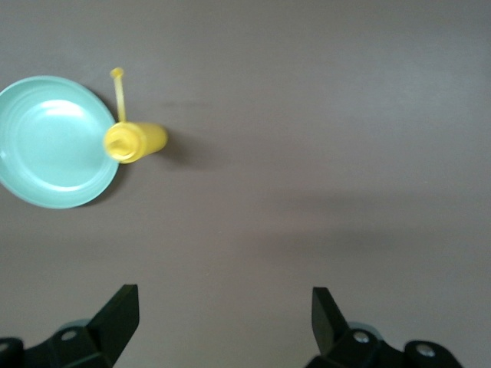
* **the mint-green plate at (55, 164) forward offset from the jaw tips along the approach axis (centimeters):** 32.0
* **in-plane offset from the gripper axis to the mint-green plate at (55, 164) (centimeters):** left: 29.4, then up: 5.7
